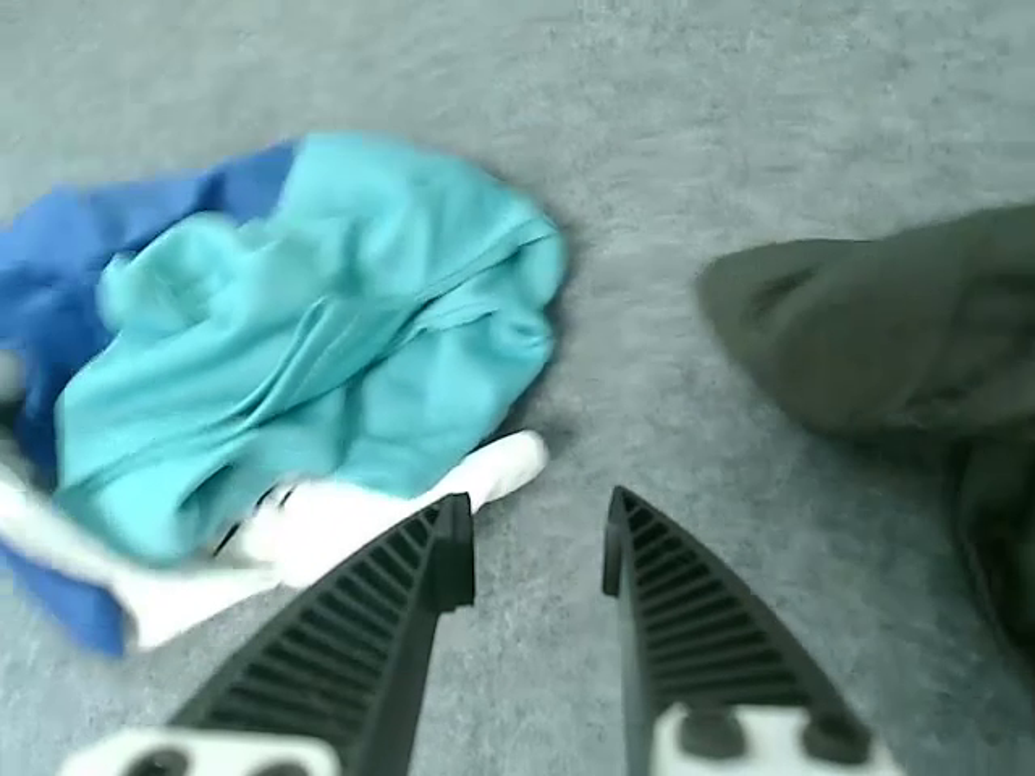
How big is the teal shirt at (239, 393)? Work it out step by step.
True span: about 20.1 cm
Opposite edges: (63, 505), (534, 207)
Span in the image = sqrt((534 - 63)^2 + (505 - 207)^2) = 557 px
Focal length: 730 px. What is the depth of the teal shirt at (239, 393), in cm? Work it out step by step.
Distance = focal length * true span / span in the image = 730 * 20.1 / 557 = 26.3 cm
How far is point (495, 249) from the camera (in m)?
0.286
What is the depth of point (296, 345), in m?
0.249
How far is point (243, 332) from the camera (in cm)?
25.1
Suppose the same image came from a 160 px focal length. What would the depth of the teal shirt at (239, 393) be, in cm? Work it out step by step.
Distance = focal length * true span / span in the image = 160 * 20.1 / 557 = 5.8 cm
